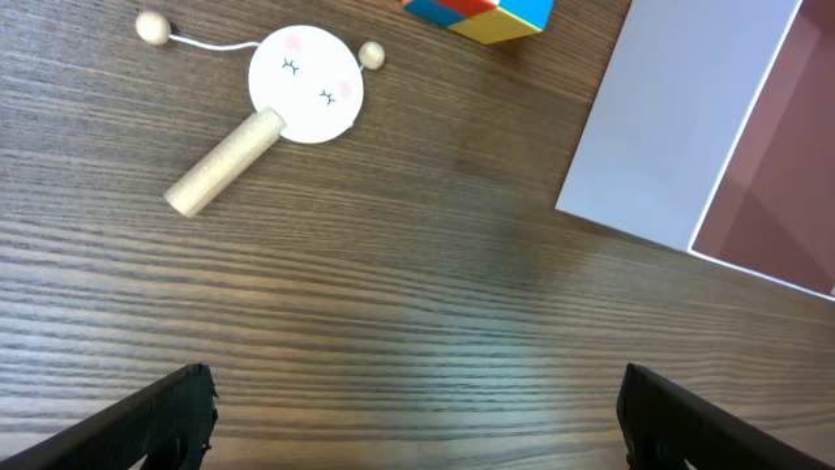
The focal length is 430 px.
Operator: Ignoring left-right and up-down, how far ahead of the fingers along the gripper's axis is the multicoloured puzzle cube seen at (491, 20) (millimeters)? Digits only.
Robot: 137
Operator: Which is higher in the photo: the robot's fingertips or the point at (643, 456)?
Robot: the robot's fingertips
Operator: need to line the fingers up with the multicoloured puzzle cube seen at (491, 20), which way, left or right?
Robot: right
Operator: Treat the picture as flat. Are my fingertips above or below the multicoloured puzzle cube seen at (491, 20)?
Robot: below
